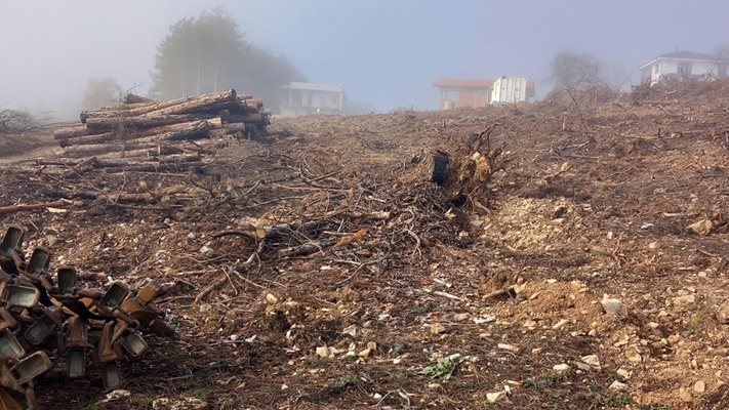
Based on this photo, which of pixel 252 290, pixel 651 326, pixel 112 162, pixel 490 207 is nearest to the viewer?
pixel 651 326

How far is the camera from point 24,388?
252 cm

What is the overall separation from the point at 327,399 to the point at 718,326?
245 cm

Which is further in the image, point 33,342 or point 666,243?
point 666,243

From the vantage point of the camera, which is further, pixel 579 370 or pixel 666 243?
pixel 666 243

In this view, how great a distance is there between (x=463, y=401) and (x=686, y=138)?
9335 millimetres

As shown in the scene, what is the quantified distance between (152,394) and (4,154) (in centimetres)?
1198

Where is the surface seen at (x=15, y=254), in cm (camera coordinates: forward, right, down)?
(334, -214, 31)

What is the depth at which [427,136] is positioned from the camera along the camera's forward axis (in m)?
14.0

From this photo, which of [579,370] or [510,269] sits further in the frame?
[510,269]

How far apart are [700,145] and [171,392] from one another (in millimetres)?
9525

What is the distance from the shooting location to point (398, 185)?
726 cm

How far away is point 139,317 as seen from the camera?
3400 millimetres

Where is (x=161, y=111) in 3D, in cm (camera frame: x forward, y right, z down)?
(1240, -463, -214)

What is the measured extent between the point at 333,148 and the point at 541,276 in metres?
8.57

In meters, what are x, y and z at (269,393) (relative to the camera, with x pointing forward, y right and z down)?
(3.05, -0.53, 1.05)

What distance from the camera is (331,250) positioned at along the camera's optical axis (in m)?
5.53

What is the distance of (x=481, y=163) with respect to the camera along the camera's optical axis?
6.96 meters

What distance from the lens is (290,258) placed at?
17.8ft

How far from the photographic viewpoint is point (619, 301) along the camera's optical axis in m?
3.76

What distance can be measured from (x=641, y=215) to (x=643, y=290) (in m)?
2.31

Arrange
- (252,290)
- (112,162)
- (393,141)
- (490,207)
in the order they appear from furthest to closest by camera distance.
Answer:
(393,141)
(112,162)
(490,207)
(252,290)

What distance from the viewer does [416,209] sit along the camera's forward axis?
6336mm
